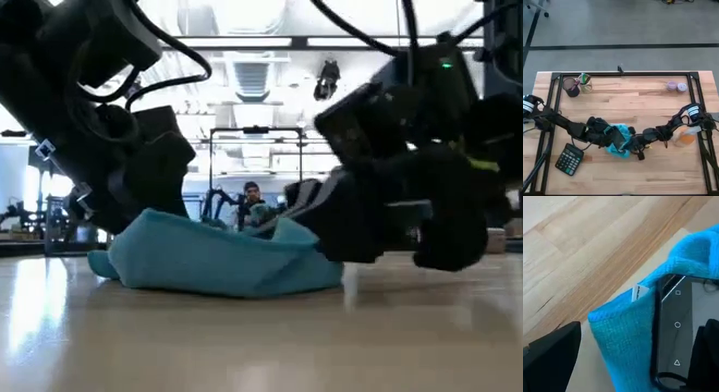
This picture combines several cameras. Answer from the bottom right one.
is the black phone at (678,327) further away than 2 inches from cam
Yes.
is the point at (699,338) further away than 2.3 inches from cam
Yes.
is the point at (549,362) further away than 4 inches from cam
No.
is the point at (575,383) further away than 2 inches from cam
Yes.
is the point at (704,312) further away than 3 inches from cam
Yes.
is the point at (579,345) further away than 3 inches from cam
Yes.
